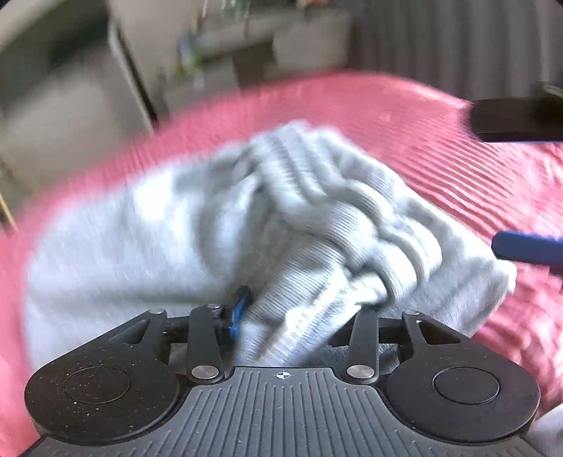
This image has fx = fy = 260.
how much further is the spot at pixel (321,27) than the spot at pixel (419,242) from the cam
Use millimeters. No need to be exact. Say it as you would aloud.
Nine hundred sixty-six millimetres

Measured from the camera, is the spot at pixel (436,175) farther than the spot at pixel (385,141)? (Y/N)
N

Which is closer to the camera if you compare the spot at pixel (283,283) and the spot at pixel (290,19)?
The spot at pixel (283,283)

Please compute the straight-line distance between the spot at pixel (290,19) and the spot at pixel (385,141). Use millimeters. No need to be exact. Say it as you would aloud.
One thousand four hundred forty-seven millimetres

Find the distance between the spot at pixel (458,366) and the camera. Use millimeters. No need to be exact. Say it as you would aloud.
Fifty-four millimetres

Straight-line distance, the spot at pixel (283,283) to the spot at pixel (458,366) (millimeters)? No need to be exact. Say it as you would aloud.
Seventy-two millimetres

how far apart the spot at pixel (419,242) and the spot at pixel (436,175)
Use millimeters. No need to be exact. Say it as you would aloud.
One hundred fifty-one millimetres

